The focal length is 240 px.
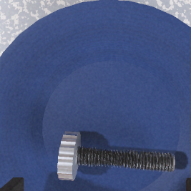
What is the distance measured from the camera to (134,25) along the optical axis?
14.4 centimetres

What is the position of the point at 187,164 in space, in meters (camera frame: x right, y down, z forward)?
(0.061, 0.046, 0.154)

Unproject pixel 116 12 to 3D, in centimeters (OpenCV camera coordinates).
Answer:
(1.3, -5.1, 14.3)

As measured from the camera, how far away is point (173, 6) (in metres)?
0.15

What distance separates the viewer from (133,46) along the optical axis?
0.15m

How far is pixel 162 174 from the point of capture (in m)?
0.16

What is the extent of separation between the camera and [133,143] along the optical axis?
16.0 centimetres

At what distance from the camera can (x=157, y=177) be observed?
0.16 m

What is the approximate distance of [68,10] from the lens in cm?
14.5

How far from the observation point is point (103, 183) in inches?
6.48

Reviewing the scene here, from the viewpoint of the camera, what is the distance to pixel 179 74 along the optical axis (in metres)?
0.15
